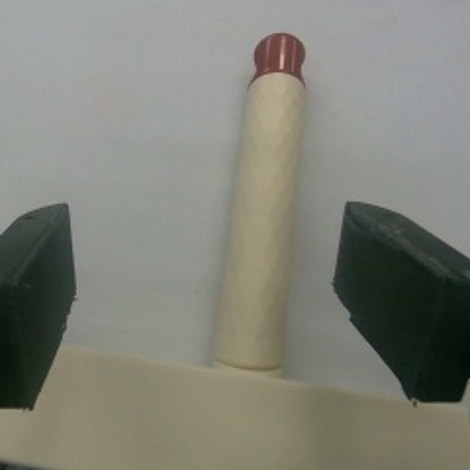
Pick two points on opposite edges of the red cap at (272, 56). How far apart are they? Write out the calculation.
Real size ≈ 2.2 cm
Edges: (253, 56), (304, 58)
Size in pixels = √((304 − 253)² + (58 − 56)²) = 51 px
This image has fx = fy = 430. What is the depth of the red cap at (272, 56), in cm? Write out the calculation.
Depth = focal length × real size / size in pixels = 430 × 2.2 / 51 = 18.5 cm
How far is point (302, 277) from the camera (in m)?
0.146
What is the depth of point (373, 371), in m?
0.128
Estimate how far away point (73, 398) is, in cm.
12.3
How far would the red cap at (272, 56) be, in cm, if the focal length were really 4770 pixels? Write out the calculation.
Depth = focal length × real size / size in pixels = 4770 × 2.2 / 51 = 205.8 cm
